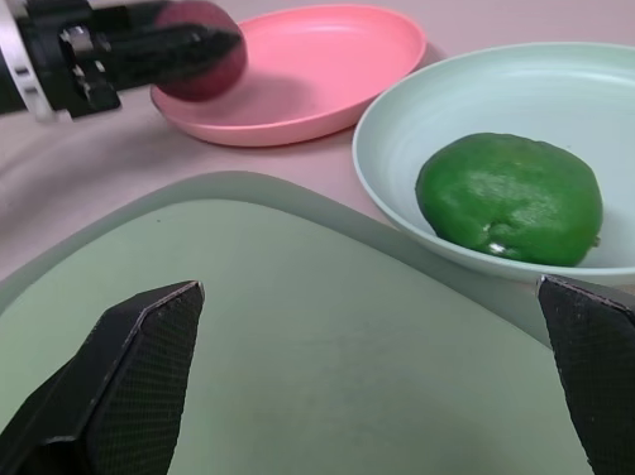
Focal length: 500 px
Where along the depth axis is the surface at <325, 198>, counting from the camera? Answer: Approximately 26.6 centimeters
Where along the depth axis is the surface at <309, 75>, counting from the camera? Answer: Approximately 38.4 centimeters
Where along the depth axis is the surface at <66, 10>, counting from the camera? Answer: Approximately 25.7 centimeters
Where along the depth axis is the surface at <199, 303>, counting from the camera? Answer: Approximately 10.0 centimeters
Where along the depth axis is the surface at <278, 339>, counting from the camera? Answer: Approximately 20.6 centimeters
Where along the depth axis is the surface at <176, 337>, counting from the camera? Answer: Approximately 8.5 centimeters
